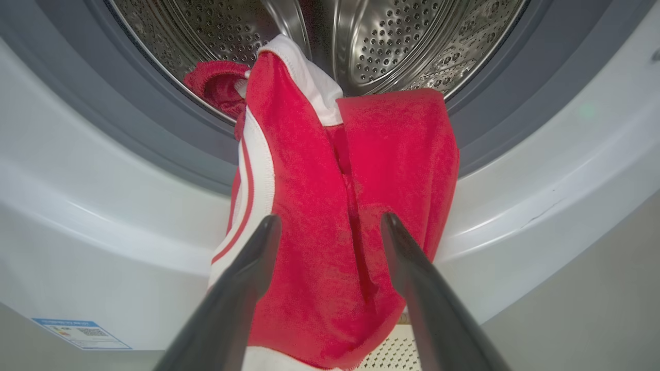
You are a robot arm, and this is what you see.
Query: What's the camera depth reading for the steel drum at (x=392, y=41)?
Result: The depth at the steel drum at (x=392, y=41) is 42.6 cm.
Query: When you look at this picture and think about how far things are from the camera, which would you say is nearer, pixel (x=540, y=191) or pixel (x=594, y=70)?
Result: Checking pixel (x=540, y=191) against pixel (x=594, y=70), the one with less depth is pixel (x=594, y=70).
Query: camera to the clothes at (x=330, y=206) distance pls
Result: The distance from the camera to the clothes at (x=330, y=206) is 17.6 cm.
Query: distance between the clothes at (x=330, y=206) and pixel (x=497, y=128)?
Result: The distance separating the clothes at (x=330, y=206) and pixel (x=497, y=128) is roughly 12.3 cm.
